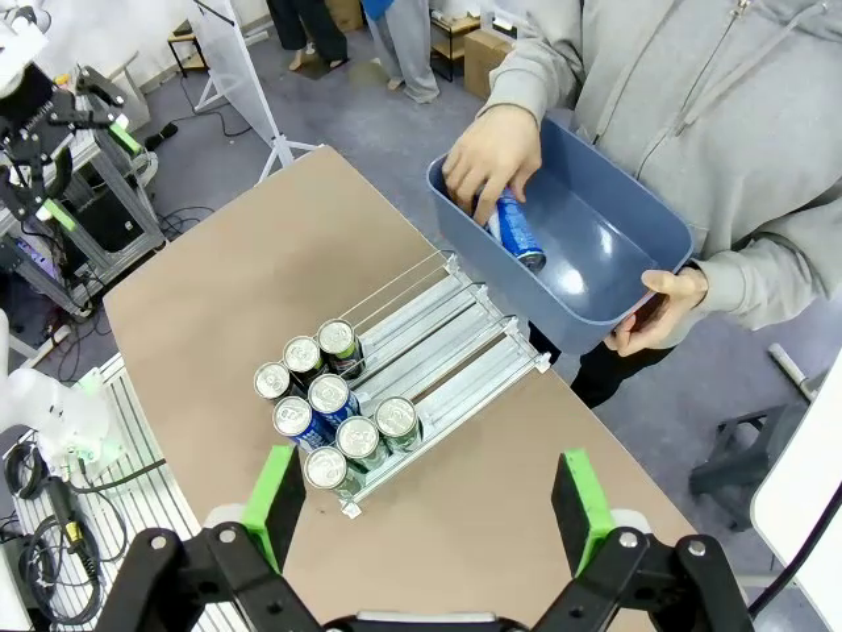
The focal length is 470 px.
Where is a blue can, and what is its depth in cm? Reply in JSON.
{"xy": [332, 398], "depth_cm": 57.9}
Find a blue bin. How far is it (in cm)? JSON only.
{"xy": [603, 231], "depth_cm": 59.7}
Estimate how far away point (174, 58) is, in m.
2.574
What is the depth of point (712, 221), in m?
0.496
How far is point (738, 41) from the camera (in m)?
0.332
